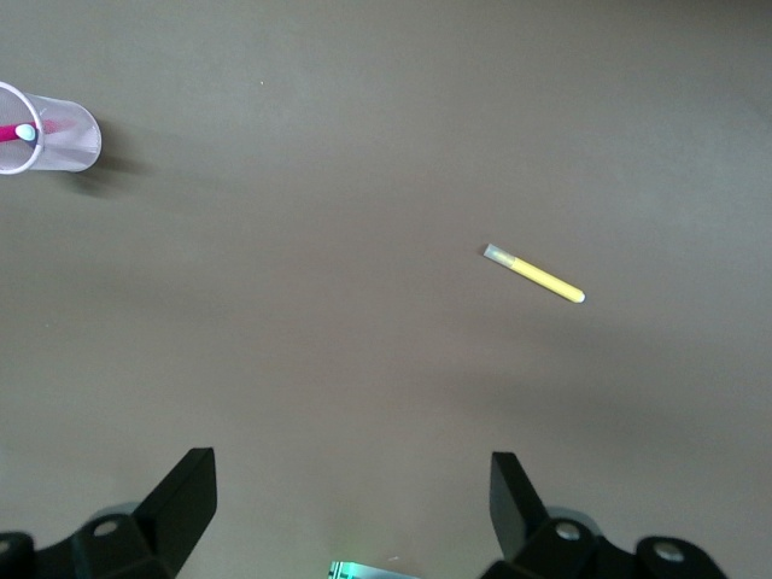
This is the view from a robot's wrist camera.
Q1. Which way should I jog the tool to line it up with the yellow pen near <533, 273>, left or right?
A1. right

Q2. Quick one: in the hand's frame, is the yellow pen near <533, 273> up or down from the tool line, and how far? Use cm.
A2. up by 3.6 cm

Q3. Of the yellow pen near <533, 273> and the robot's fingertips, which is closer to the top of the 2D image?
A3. the yellow pen near <533, 273>

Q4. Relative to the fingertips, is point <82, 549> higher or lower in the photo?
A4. lower

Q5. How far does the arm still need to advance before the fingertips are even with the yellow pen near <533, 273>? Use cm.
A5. 39.7 cm

